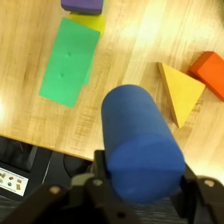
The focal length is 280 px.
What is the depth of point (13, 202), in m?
1.697
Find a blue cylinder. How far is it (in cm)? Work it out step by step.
Location: (139, 143)
Opposite edges: (105, 153), (171, 133)
Span in the image = √((171 − 105)² + (153 − 133)²) = 69 px
Physical span ≈ 3.6 cm
Depth = focal length × physical span ÷ span in the image = 280 × 3.6 ÷ 69 = 14.6 cm
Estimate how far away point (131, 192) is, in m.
0.145
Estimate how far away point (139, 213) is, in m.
1.700
